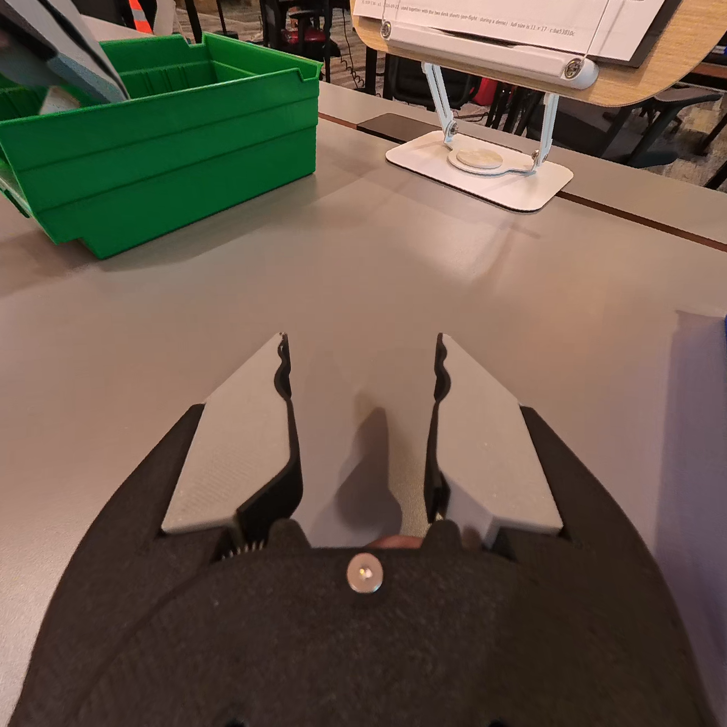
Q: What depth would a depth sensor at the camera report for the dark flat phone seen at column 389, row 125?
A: 52 cm
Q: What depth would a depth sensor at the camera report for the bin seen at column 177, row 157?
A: 26 cm
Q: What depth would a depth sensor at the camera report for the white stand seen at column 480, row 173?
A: 40 cm
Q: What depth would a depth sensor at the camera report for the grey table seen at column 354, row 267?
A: 28 cm
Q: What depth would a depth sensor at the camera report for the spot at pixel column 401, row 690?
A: 4 cm
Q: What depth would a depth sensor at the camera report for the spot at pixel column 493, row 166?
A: 40 cm
